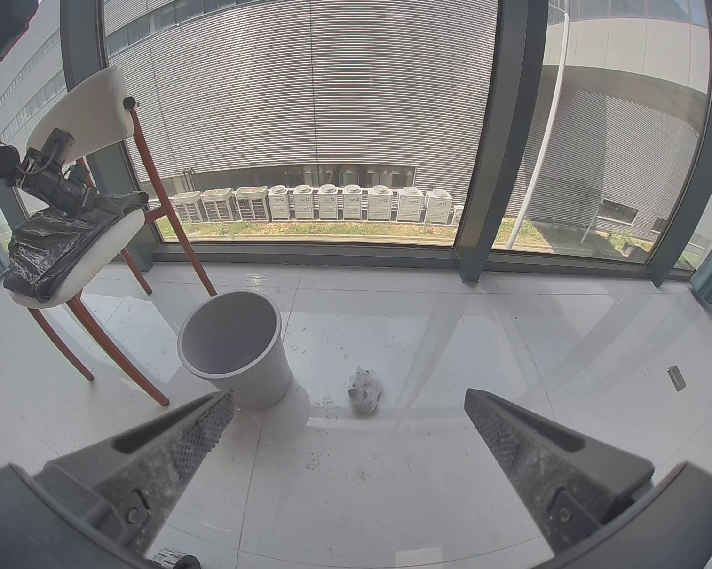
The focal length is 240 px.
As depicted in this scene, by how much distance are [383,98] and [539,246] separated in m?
0.918

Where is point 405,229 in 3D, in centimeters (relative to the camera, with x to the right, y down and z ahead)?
(19.6, -22.1, 95.4)

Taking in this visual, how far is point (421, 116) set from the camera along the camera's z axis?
672 millimetres

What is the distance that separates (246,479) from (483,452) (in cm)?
55.4

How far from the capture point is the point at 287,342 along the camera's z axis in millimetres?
715

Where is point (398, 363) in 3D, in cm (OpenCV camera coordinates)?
(11.8, 22.4, 66.9)

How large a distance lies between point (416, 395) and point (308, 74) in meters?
0.978

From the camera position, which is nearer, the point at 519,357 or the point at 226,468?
the point at 226,468

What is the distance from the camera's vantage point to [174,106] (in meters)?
0.615

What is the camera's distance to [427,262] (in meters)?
0.952

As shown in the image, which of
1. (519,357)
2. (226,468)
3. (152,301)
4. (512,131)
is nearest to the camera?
(226,468)

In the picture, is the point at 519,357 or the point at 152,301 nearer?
the point at 519,357

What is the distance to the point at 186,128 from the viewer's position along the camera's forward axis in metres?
0.676

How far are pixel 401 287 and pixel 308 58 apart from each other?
826 mm

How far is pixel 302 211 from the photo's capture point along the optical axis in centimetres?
91.3

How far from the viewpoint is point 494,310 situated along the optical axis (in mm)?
812

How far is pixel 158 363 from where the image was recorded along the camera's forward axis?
61.9cm

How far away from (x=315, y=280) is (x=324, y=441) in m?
0.560

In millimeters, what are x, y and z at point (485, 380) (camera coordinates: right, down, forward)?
(368, 273, 624)

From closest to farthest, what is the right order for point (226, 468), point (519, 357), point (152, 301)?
point (226, 468) < point (519, 357) < point (152, 301)

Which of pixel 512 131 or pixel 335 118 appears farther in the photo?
pixel 335 118

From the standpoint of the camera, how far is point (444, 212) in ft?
2.951

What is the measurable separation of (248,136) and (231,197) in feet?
0.845
